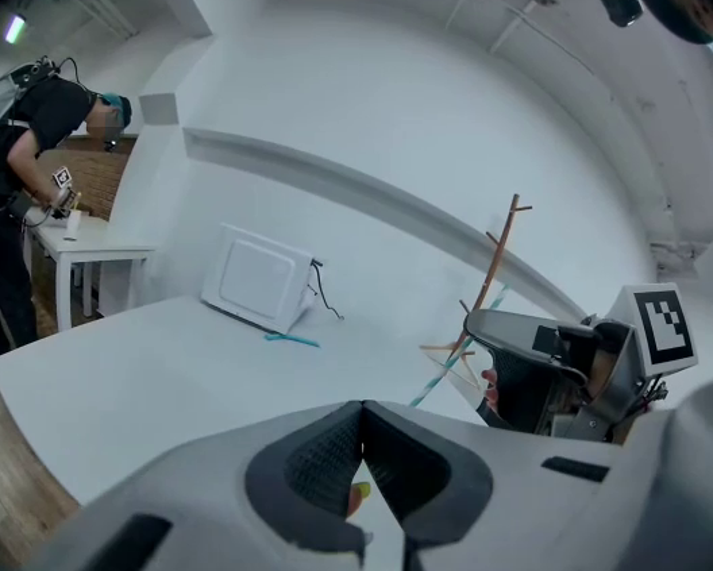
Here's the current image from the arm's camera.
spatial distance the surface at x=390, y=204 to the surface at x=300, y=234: 545 mm
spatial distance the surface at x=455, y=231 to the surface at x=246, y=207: 1261 mm
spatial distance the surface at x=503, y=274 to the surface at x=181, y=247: 2111 mm
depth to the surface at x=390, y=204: 1140 mm
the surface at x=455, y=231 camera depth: 1161 mm
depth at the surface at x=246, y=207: 1096 mm
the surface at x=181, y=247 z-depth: 1078 mm
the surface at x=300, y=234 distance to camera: 1123 mm
